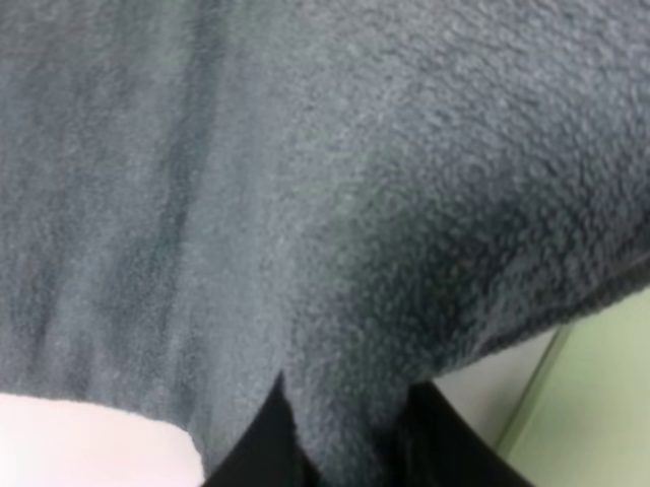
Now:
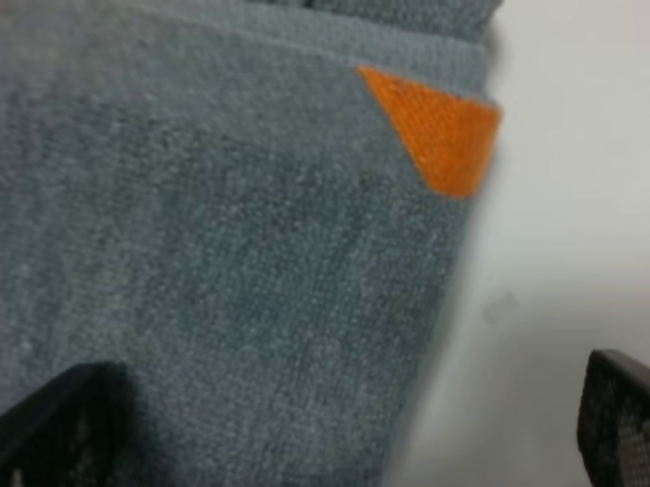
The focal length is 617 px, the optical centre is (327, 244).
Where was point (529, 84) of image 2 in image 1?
out of view
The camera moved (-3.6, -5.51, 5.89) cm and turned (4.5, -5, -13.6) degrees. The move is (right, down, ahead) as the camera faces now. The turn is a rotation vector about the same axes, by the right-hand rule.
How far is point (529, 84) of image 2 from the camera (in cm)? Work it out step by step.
Match in image 1: out of view, so can't triangulate
Depth ~ 14.0 cm
